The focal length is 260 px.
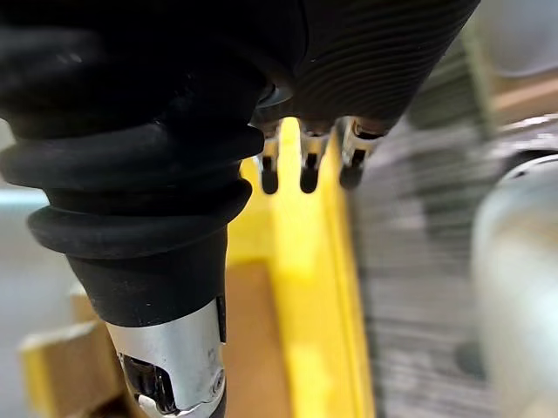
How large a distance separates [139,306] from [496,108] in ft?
1.467

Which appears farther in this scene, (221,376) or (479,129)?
(479,129)

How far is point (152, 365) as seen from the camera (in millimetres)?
73

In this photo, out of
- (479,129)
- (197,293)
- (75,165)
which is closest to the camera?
(75,165)

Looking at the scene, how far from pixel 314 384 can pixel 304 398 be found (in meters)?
0.041

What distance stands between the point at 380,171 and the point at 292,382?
490 millimetres

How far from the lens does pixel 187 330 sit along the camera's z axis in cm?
7.5

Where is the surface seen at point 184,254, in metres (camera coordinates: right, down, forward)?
(-0.022, 0.009, 0.066)

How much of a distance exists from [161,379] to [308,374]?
1.724ft

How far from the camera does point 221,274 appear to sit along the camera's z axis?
82 mm

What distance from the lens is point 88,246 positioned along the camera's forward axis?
0.055 meters

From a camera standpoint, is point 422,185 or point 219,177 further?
point 422,185

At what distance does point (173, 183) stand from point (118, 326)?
44mm

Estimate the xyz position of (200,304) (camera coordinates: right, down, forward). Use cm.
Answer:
(-2.1, 2.4, 7.6)

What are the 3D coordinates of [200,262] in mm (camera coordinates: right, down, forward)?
(-19, 11, 71)

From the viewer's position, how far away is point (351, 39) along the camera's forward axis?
6.3 centimetres

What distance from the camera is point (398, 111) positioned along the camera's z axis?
0.098 meters

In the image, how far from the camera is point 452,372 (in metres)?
0.543

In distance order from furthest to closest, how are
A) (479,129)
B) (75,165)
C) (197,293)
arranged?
(479,129) → (197,293) → (75,165)

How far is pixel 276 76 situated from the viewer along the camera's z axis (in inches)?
2.54

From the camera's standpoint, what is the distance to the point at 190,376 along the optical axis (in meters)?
0.077
